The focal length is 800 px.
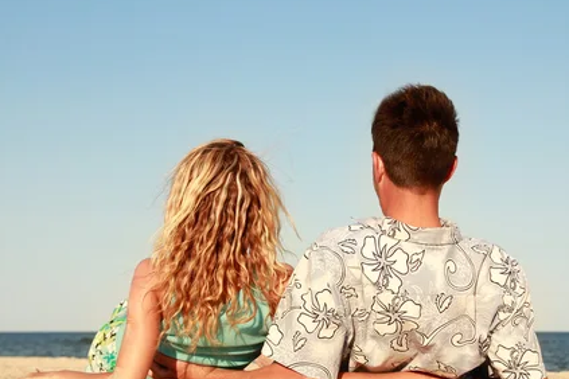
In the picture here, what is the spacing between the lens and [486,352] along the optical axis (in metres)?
3.75

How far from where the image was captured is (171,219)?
4221 millimetres

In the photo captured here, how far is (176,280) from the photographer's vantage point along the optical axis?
4097mm

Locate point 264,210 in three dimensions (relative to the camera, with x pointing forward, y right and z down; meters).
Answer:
(4.34, -0.11, 0.11)

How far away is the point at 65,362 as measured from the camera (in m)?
14.3

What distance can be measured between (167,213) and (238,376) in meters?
0.94

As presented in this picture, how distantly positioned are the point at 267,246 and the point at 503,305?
1302 millimetres

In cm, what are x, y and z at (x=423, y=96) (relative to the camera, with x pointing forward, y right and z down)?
(362, 62, -42)

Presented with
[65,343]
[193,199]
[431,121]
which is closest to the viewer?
[431,121]

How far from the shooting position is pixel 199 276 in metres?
4.11

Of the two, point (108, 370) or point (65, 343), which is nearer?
point (108, 370)

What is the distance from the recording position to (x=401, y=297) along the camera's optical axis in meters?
3.51

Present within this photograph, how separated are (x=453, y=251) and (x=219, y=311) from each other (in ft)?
4.24

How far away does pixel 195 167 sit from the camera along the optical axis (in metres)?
4.26

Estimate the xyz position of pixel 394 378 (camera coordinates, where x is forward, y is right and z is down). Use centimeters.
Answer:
(370, 51, 88)

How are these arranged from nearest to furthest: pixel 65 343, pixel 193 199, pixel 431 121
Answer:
pixel 431 121 → pixel 193 199 → pixel 65 343

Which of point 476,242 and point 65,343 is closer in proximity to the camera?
point 476,242

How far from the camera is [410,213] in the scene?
359cm

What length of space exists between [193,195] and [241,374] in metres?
0.96

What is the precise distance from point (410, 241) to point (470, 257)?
0.94ft

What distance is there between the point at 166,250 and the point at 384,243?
1.21 metres

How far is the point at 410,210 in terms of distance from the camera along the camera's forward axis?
359 cm

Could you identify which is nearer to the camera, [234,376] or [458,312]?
[458,312]
